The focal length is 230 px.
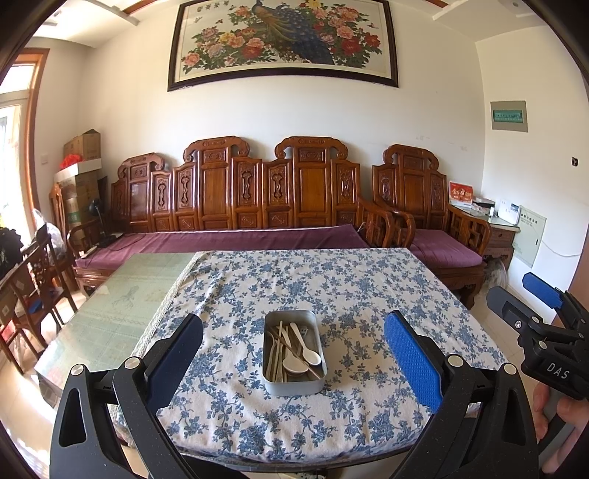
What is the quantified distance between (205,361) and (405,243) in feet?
3.519

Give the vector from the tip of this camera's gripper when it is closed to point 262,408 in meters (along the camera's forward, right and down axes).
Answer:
(0.219, -0.060, 0.262)

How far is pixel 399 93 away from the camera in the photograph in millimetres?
1332

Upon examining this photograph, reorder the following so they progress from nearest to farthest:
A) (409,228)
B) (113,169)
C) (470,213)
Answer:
(409,228)
(470,213)
(113,169)

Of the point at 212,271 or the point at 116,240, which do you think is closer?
the point at 212,271

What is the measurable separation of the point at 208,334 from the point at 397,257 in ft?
2.658

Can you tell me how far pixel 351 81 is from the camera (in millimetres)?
1316

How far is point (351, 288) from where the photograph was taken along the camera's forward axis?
723mm

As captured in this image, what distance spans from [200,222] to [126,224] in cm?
75.0

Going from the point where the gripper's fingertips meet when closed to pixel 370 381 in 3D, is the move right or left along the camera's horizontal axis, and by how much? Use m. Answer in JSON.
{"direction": "right", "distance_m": 0.161}

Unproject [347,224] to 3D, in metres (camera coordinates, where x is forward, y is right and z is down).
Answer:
(1.604, 0.388, -0.187)

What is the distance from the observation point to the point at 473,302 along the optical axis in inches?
48.70

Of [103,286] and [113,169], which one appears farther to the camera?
[113,169]

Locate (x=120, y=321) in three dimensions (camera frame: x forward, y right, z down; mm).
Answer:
(524, -540, 221)

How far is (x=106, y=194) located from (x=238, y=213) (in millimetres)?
1354

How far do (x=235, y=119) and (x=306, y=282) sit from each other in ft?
4.428

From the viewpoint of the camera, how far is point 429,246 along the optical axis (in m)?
1.235

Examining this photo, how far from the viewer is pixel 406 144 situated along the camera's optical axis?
4.926 feet

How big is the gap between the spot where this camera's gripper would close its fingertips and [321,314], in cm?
50.7

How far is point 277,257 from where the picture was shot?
93.1cm

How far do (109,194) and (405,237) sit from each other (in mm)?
2381

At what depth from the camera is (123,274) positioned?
0.775 metres

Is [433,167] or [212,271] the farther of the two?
[433,167]

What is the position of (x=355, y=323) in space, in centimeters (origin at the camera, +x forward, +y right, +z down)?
(57.2, 16.4, 19.6)

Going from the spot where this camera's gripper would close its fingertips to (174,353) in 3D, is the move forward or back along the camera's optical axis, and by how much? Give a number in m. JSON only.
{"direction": "back", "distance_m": 0.049}

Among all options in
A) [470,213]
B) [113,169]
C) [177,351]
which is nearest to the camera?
[177,351]

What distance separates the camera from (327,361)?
463 millimetres
